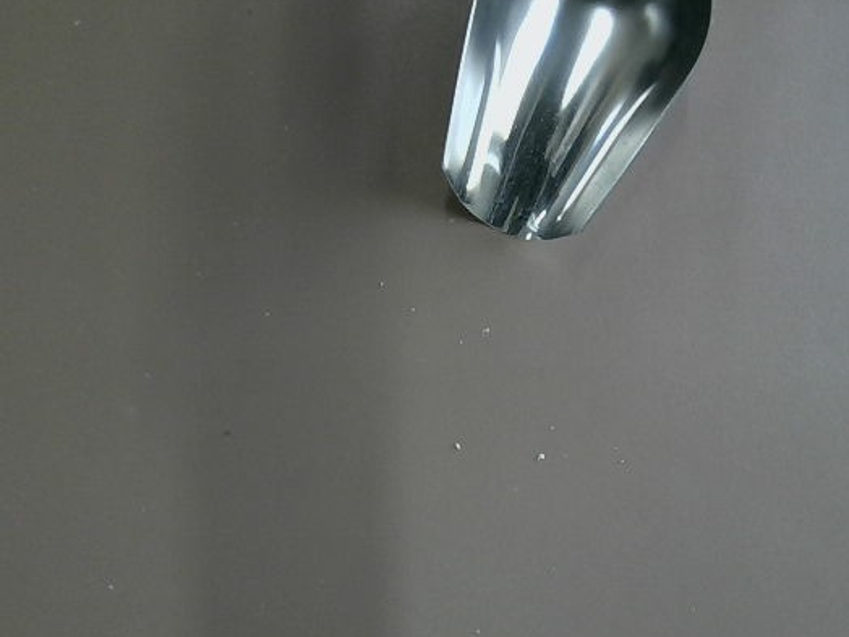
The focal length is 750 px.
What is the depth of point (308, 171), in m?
0.34
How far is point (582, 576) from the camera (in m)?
0.35
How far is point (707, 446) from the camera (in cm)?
35.2
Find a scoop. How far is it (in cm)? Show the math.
Pixel: (575, 83)
Opposite edges: (462, 51), (674, 98)
Size in the image = √((674 − 462)² + (98 − 51)²) = 217 px
Actual size ≈ 9.2 cm
Depth = focal length × actual size / size in the image = 750 × 9.2 / 217 = 31.8 cm
